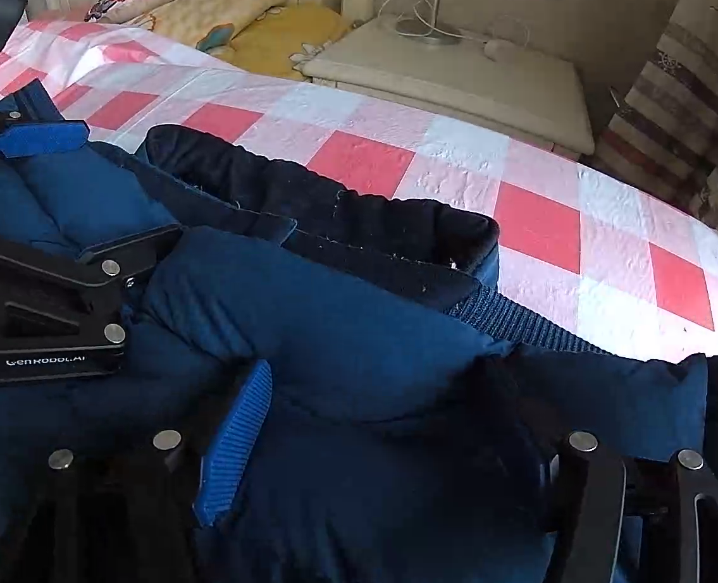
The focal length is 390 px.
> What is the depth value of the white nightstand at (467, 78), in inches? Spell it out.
Twenty-three inches.
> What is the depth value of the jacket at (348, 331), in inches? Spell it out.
Five inches.
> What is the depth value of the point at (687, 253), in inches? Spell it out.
Eight inches.
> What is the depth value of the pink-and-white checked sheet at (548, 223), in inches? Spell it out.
Eight inches.
